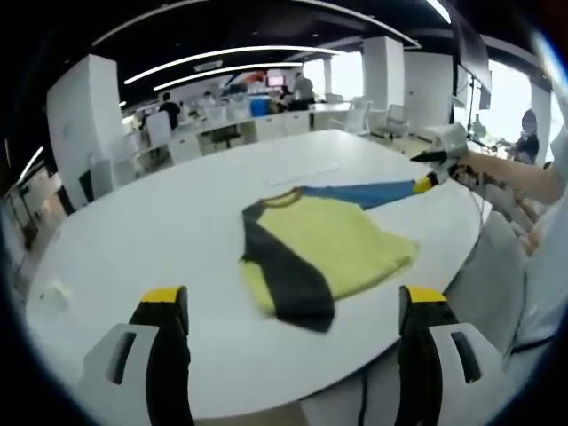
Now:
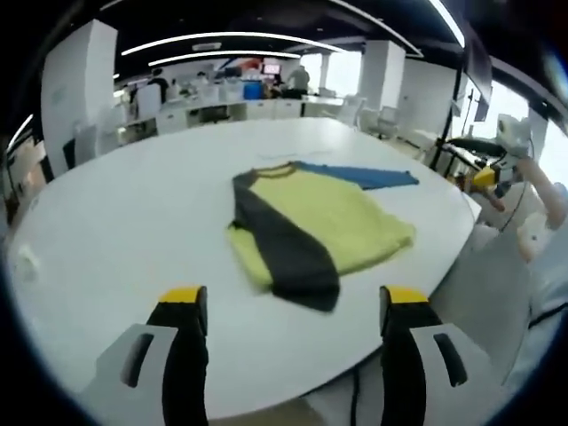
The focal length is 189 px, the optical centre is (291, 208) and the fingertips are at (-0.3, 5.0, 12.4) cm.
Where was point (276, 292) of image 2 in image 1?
[279, 317]
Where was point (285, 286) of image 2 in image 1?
[286, 311]
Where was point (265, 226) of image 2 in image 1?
[271, 258]
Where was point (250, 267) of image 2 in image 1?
[257, 296]
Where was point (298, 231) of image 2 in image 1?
[300, 261]
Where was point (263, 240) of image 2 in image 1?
[268, 272]
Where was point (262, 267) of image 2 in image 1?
[267, 296]
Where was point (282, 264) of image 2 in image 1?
[284, 292]
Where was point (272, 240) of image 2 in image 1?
[277, 271]
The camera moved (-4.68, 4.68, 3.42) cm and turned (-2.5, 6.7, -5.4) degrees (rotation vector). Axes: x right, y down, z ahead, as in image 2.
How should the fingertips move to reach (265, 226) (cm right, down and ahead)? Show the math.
In image 1: (271, 258)
Lens distortion: small
With the camera's turn undone = (271, 258) rotated by (2.5, -6.7, 5.4) degrees = (244, 247)
Parallax in x = 244 − 265 = -21 px
Pixels from centre = 244 − 291 = -47 px
Depth = (focal length × move right − pixels from centre × move ahead) / parallax = (189 × (-4.68) − (-47) × 3.42) / (-21) = (-884.52 − (-160.74)) / (-21) = -723.78 / (-21) = 34.5 cm
Right of the camera = (x − centre x) × depth / focal length = (265 − 291) × 34.5 / 189 = -4.7 cm
Down from the camera = (y − centre y) × depth / focal length = (226 − 208) × 34.5 / 189 = 3.3 cm
From the fingertips = (right, down, depth) − fingertips = (-4.7, 3.3, 34.5) − (-0.3, 5.0, 12.4) = (-4.4, -1.7, 22.1) cm
Between the fingers? no
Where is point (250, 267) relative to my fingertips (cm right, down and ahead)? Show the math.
In image 1: (257, 296)
Lens distortion: too large to triangulate
Depth ≈ 25.8 cm
Right of the camera ≈ -5.9 cm
Down from the camera ≈ 8.4 cm
From the fingertips = (right, down, depth) − fingertips = (-5.9, 8.4, 25.8) − (-0.3, 5.0, 12.4) = (-5.6, 3.4, 13.4) cm
Between the fingers? no
